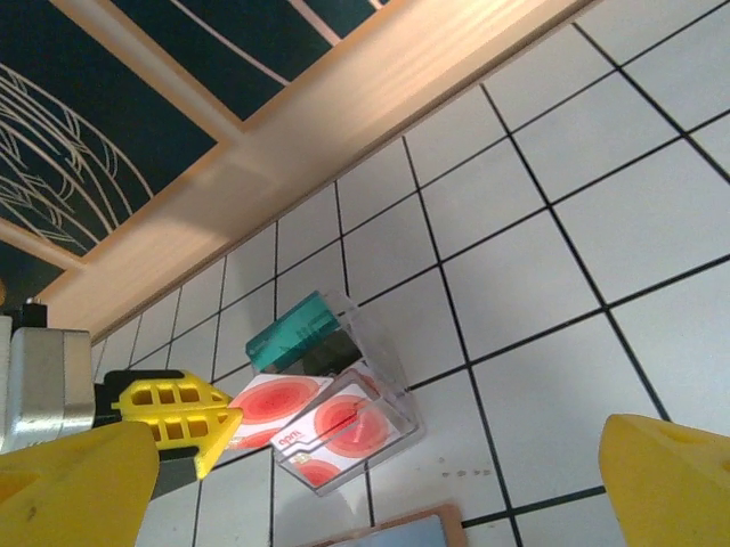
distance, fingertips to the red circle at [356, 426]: 246 millimeters
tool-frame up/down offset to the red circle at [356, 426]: down by 171 millimeters
